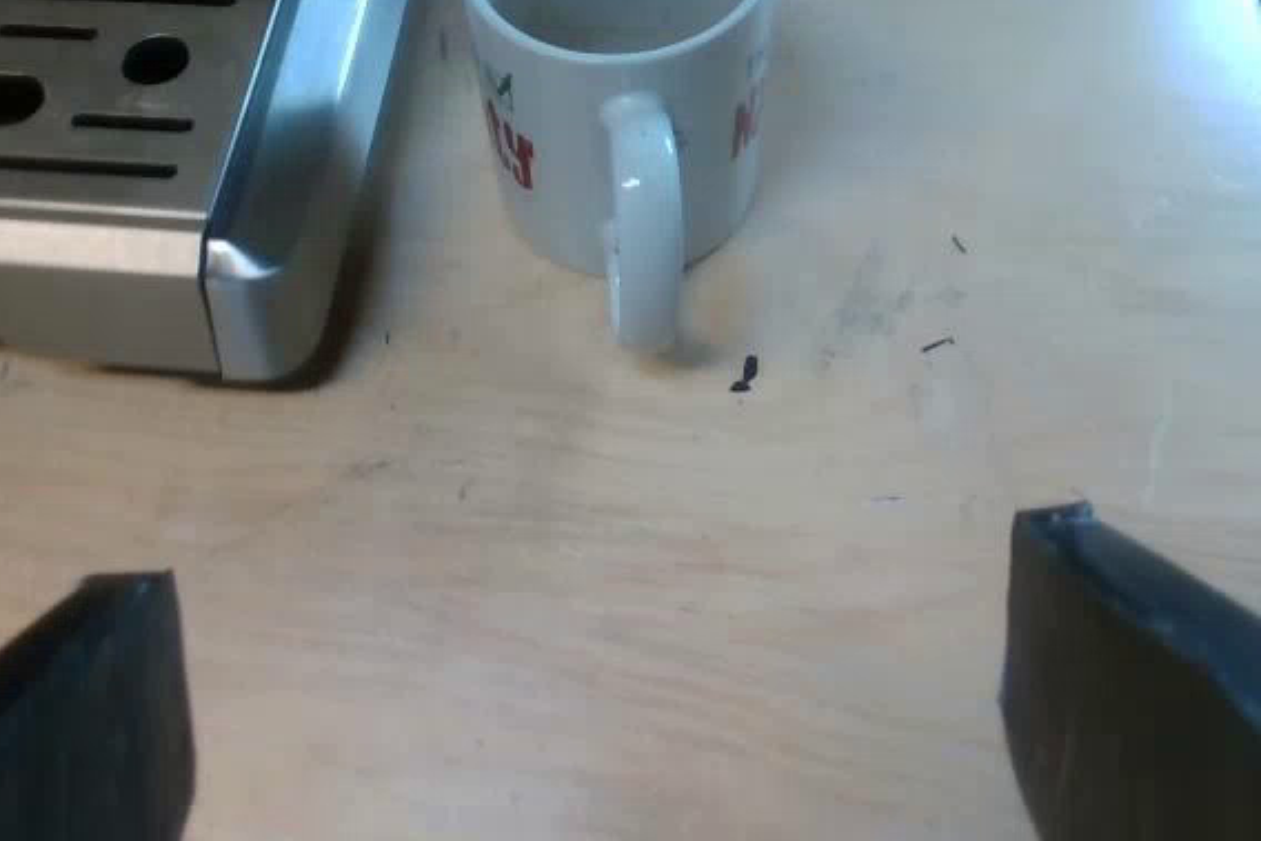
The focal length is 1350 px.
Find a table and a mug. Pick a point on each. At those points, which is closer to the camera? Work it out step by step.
Table: pixel (507, 509), depth ≈ 36.8 cm
Mug: pixel (618, 65), depth ≈ 33.1 cm
Depths: 33.1 < 36.8
Closer to the camera: mug
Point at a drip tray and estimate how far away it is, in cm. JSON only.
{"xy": [41, 109], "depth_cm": 37.7}
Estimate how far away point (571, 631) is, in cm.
34.9
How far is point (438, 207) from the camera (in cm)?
42.4
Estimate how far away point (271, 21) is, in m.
0.39
